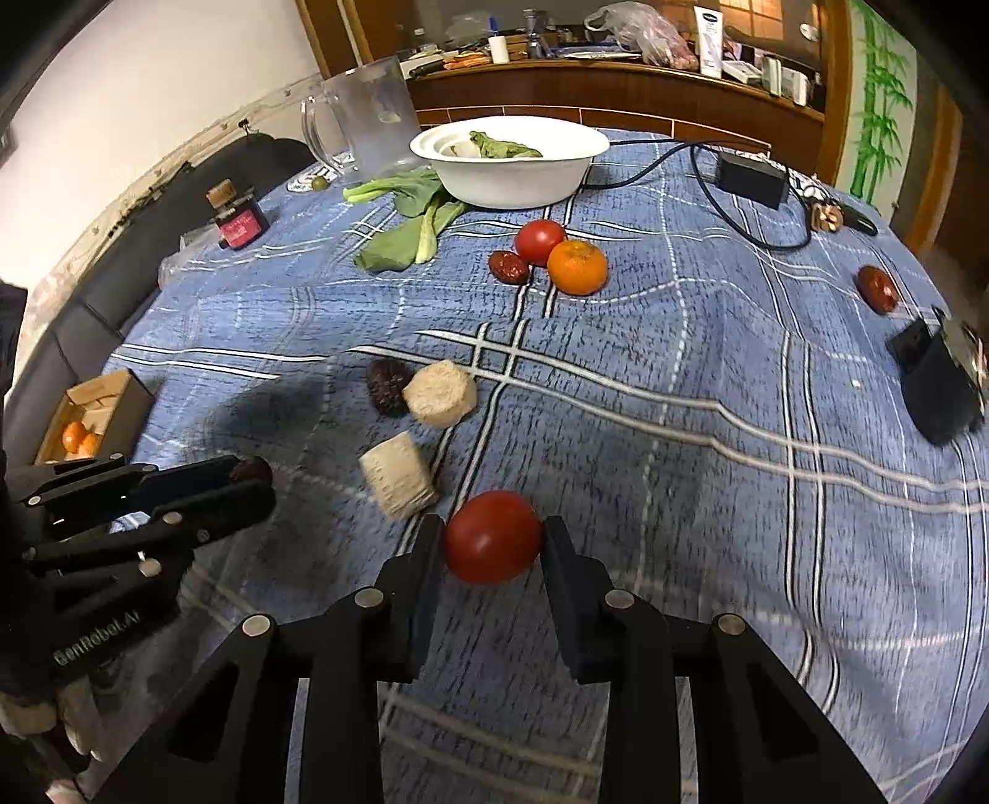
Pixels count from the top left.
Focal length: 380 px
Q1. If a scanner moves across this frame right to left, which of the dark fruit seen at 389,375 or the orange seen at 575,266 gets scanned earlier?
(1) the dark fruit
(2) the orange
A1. (2)

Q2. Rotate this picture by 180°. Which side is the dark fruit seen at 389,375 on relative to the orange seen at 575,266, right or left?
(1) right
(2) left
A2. (1)

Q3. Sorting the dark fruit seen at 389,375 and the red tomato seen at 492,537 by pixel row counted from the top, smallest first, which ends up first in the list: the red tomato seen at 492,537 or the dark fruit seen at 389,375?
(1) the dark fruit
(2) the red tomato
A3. (1)

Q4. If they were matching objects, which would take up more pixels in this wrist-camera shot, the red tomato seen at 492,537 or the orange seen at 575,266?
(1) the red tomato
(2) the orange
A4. (1)

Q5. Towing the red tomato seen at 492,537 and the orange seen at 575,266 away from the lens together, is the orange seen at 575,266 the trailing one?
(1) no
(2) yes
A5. (1)

